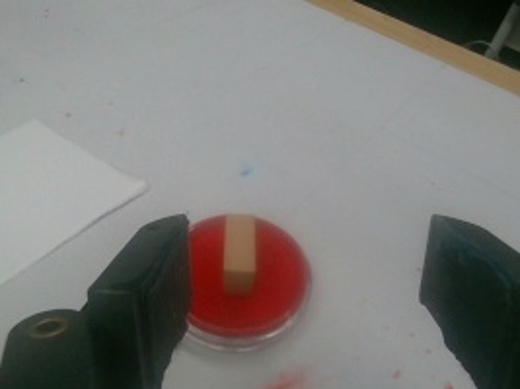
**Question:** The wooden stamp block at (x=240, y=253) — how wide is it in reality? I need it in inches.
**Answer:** 0.6 in or so.

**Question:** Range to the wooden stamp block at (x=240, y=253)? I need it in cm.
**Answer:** Looks like 20.1 cm.

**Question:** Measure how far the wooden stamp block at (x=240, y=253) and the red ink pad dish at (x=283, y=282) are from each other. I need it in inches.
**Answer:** Close to 1.3 in.

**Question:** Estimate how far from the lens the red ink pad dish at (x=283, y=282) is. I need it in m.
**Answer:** That's 0.222 m.

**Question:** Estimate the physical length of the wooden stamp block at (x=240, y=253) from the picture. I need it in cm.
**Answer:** Roughly 3.9 cm.

